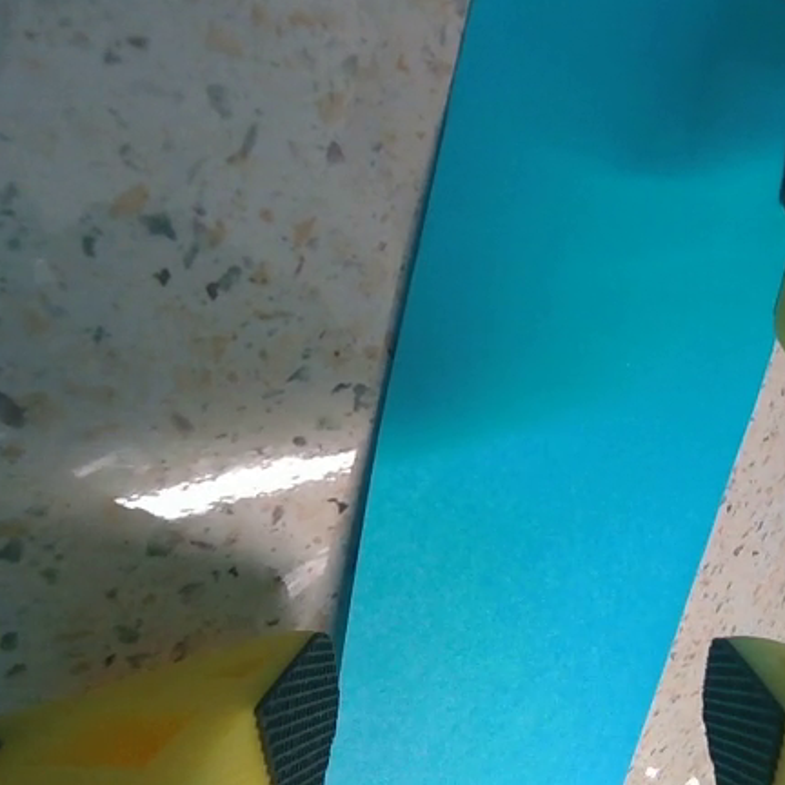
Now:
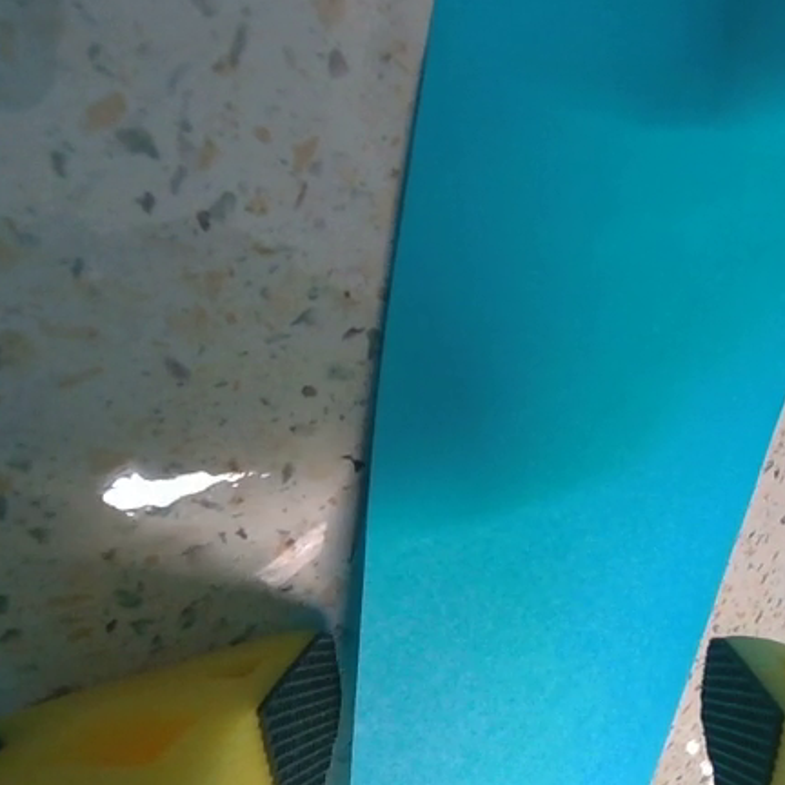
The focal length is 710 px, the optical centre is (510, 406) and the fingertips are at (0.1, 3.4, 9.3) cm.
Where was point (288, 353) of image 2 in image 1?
[281, 407]
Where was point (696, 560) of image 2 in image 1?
[654, 580]
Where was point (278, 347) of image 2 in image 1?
[273, 402]
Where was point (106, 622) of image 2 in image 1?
[105, 656]
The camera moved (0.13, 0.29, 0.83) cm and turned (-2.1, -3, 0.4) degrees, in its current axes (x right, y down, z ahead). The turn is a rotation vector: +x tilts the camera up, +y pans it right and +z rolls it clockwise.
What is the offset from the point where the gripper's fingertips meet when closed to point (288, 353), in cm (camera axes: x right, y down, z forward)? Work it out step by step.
Match in image 1: (281, 407)
Lens distortion: small
Corrected for the turn = (281, 407) rotated by (2.1, 3, -0.4) degrees = (321, 383)
Parallax in x = 321 − 288 = 33 px
Pixels from centre = 321 − 510 = -189 px
Depth = (focal length × move right − pixels from centre × move ahead) / parallax = (710 × 0.13 − (-189) × 0.83) / 33 = (92.3 − (-156.87)) / 33 = 249.17 / 33 = 7.6 cm
Right of the camera = (x − centre x) × depth / focal length = (288 − 510) × 7.6 / 710 = -2.4 cm
Down from the camera = (y − centre y) × depth / focal length = (353 − 406) × 7.6 / 710 = -0.6 cm
Offset = (right, down, depth) − fingertips = (-2.4, -0.6, 7.6) − (0.1, 3.4, 9.3) = (-2.5, -4.0, -1.7) cm
If I closed now, would that point be between the fingertips? no
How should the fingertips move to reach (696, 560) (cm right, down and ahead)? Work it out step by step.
Match in image 1: (654, 580)
Lens distortion: small
Corrected for the turn = (654, 580) rotated by (2.1, 3, -0.4) degrees = (693, 553)
Parallax in y = 553 − 560 = -7 px, too small to triangulate
Depth by eye ≈ 15.4 cm
Right of the camera = (x − centre x) × depth / focal length = (696 − 510) × 15.4 / 710 = 4.0 cm
Down from the camera = (y − centre y) × depth / focal length = (560 − 406) × 15.4 / 710 = 3.3 cm
Offset = (right, down, depth) − fingertips = (4.0, 3.3, 15.4) − (0.1, 3.4, 9.3) = (3.9, -0.1, 6.1) cm
If I closed now, would that point be between the fingertips? no
